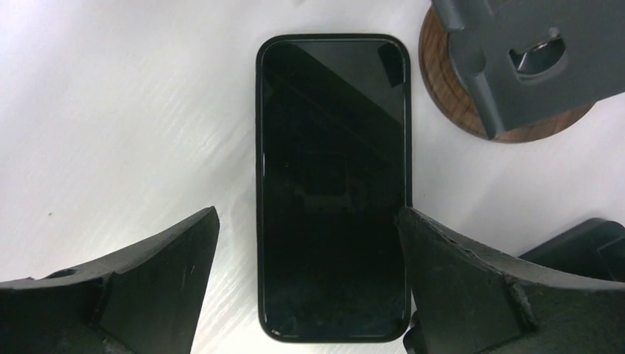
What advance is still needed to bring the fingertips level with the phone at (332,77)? Estimated 59 millimetres.
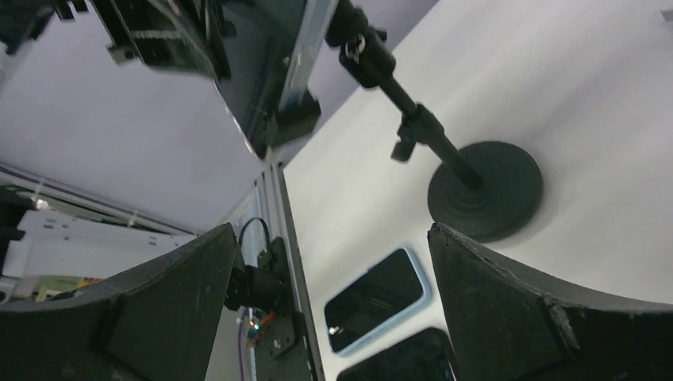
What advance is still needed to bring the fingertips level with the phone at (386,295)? Estimated 74 millimetres.
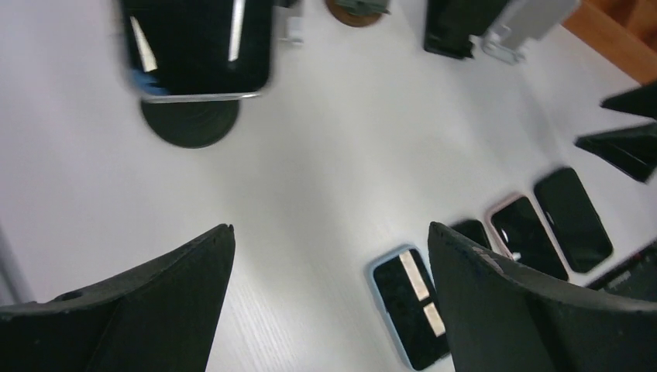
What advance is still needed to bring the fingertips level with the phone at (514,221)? Estimated 177 millimetres.
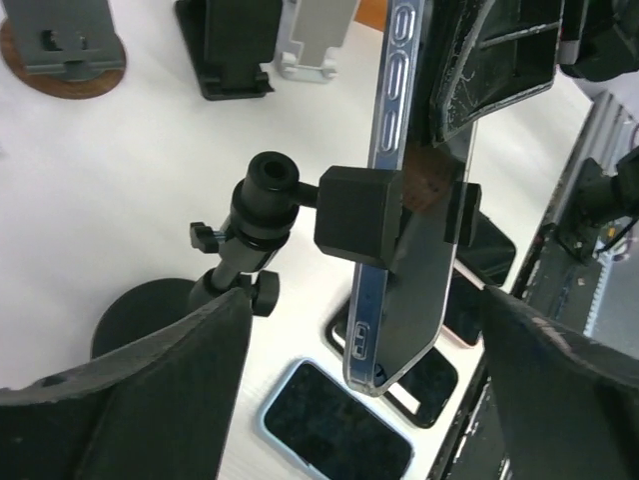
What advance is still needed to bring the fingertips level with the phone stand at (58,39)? Estimated 253 millimetres.
